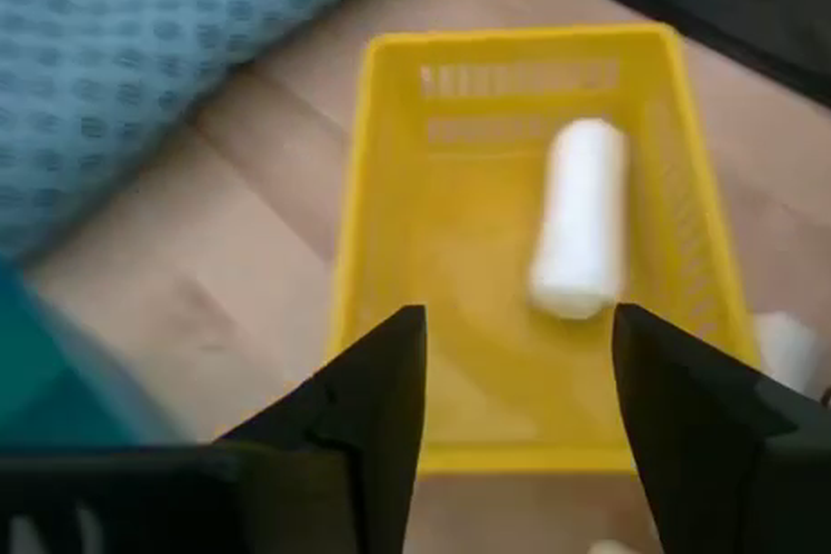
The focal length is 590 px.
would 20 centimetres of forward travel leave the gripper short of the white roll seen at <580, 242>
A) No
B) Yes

A) No

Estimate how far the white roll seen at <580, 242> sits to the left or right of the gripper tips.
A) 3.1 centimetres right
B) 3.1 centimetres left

A) 3.1 centimetres right

